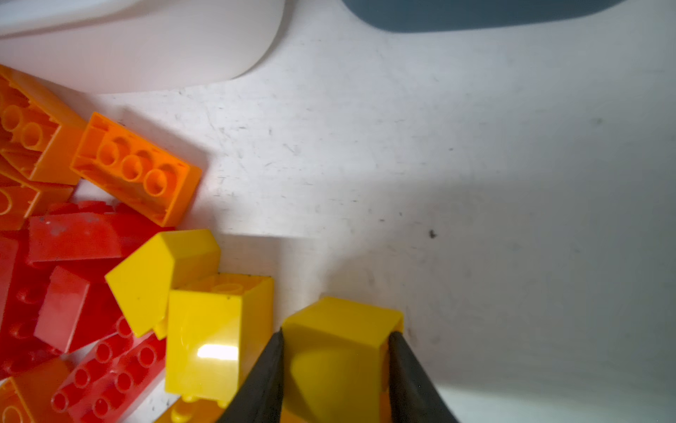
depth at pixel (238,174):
12.7cm
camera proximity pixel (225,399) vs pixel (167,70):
pixel (225,399)
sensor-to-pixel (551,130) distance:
10.7cm
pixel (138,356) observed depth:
10.5cm
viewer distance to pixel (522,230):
10.8cm
